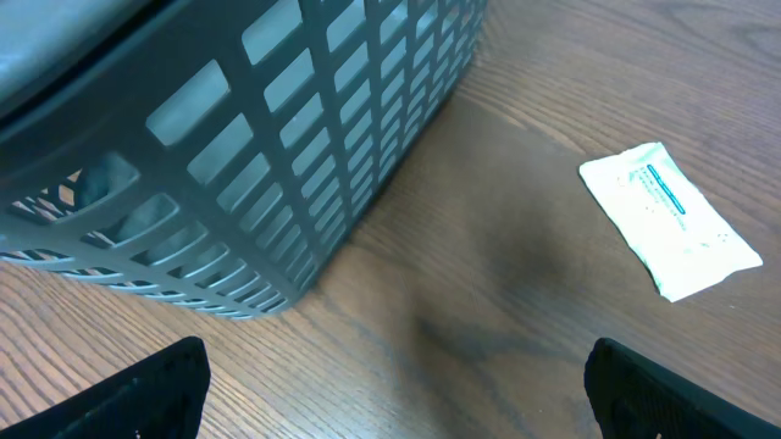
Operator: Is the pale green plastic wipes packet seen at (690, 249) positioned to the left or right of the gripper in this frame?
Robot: Right
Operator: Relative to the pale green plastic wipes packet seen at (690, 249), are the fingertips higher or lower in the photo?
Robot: Lower
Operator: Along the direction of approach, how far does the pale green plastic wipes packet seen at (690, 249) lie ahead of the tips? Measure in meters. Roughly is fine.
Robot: 0.20m
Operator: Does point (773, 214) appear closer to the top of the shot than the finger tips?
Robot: Yes
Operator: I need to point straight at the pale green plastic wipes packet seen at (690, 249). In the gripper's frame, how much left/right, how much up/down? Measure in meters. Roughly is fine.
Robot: Right: 0.24m, down: 0.09m
